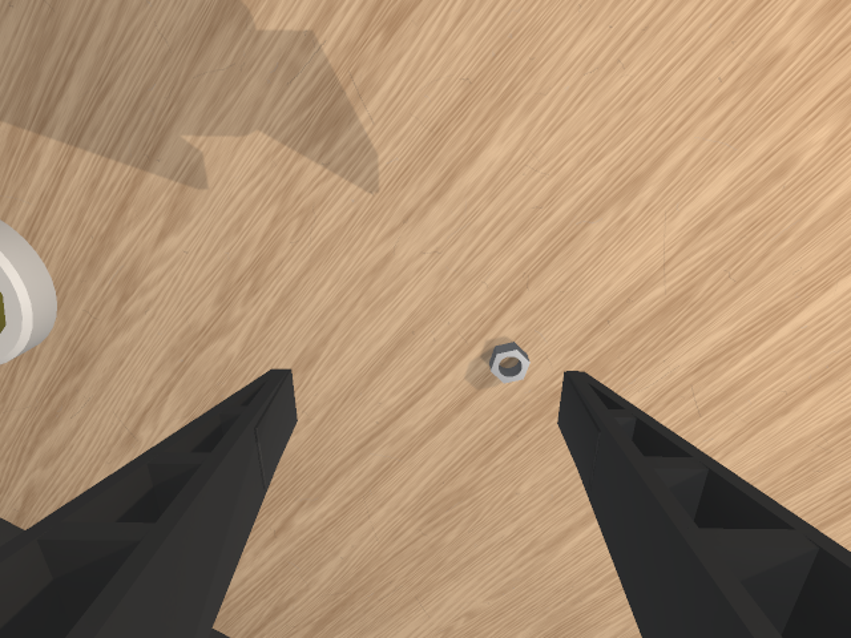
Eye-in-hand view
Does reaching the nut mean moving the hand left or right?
Right
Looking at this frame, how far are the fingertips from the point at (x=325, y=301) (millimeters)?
143 mm
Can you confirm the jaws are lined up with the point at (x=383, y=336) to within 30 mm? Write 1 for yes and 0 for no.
0
